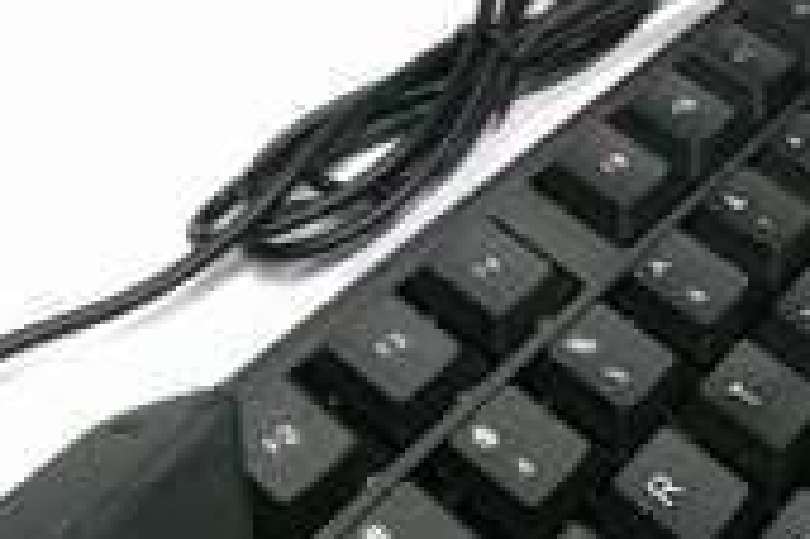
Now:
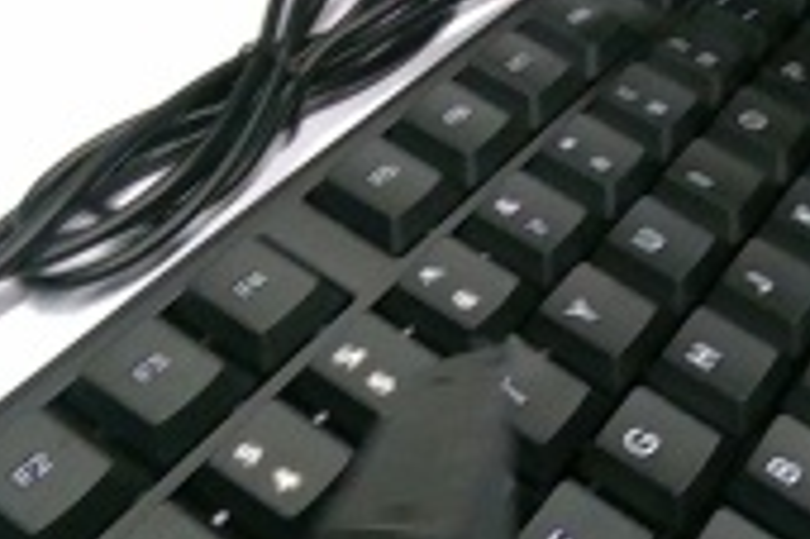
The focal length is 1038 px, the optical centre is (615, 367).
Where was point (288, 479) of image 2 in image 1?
[527, 467]
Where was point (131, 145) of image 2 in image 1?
[358, 117]
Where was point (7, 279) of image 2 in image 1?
[237, 246]
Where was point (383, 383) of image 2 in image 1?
[619, 375]
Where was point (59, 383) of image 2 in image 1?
[302, 352]
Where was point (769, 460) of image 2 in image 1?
out of view
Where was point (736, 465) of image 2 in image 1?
out of view
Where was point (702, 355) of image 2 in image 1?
out of view
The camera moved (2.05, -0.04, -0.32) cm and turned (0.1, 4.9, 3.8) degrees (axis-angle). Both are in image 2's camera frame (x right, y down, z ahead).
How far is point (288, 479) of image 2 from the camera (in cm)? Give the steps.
In image 1: (527, 467)
Lens distortion: small
With the camera's turn undone = (527, 467) rotated by (-0.1, -4.9, -3.8) degrees = (444, 479)
Disparity in x = 444 - 288 = 156 px
Pixels from centre = 444 - 615 = -171 px
Depth = (focal length × move right - pixels from centre × move ahead) / disparity = (1038 × 2.05 - (-171) × (-0.32)) / 156 = (2127.9 - 54.72) / 156 = 2073.18 / 156 = 13.3 cm
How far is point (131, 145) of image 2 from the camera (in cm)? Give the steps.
In image 1: (358, 117)
Lens distortion: small
With the camera's turn undone = (358, 117) rotated by (-0.1, -4.9, -3.8) degrees = (245, 133)
Disparity in x = 245 - 131 = 114 px
Pixels from centre = 245 - 615 = -370 px
Depth = (focal length × move right - pixels from centre × move ahead) / disparity = (1038 × 2.05 - (-370) × (-0.32)) / 114 = (2127.9 - 118.4) / 114 = 2009.5 / 114 = 17.6 cm
